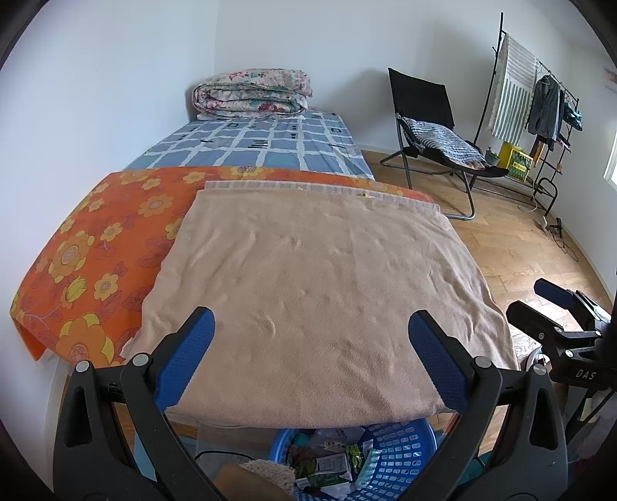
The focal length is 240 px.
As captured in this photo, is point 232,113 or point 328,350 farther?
point 232,113

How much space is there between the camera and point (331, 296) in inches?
14.25

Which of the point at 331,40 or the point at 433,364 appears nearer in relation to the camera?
the point at 433,364

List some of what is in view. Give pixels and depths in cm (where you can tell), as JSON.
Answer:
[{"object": "blue perforated plastic basket", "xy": [401, 451]}, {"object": "black folding lounge chair", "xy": [424, 104], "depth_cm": 137.8}, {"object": "orange flowered cloth", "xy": [96, 247]}, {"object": "folded floral quilt", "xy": [253, 94], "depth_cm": 120.3}, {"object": "wooden floor", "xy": [521, 247]}, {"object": "blue-and-white checked bedsheet", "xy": [262, 147], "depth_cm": 90.4}]

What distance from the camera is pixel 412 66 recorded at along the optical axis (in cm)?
139.1

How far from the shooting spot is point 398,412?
23.6 cm

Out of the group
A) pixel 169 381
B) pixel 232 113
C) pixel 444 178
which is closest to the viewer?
pixel 169 381

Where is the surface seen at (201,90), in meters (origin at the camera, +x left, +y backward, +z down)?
(0.652, -1.109, -0.923)

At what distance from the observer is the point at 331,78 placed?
1510 mm

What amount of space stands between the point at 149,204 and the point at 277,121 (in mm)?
995

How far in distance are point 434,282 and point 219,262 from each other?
40.2cm

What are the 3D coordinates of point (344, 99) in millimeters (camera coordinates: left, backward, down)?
(-280, -1622, -1141)

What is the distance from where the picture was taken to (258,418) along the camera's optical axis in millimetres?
222

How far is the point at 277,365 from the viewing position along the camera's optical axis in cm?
27.3

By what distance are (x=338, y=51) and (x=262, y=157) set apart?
52.31 inches

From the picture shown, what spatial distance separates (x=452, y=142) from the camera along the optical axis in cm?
117.3

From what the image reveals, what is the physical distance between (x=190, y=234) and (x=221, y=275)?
130 millimetres

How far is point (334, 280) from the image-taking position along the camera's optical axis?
387 millimetres
